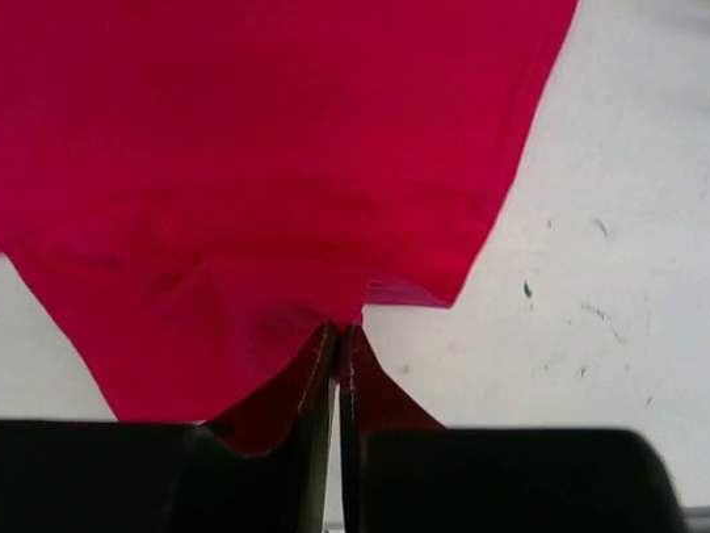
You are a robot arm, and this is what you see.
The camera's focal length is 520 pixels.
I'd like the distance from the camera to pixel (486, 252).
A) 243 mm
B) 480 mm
A) 243 mm
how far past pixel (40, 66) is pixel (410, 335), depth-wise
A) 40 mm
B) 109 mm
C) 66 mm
C) 66 mm
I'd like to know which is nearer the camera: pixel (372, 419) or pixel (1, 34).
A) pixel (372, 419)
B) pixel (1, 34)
A) pixel (372, 419)
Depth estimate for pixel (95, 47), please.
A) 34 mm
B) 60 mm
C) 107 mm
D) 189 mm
D) 189 mm
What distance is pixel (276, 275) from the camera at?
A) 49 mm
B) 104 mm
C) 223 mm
C) 223 mm
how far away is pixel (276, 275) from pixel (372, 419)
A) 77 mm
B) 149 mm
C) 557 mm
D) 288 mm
B) 149 mm
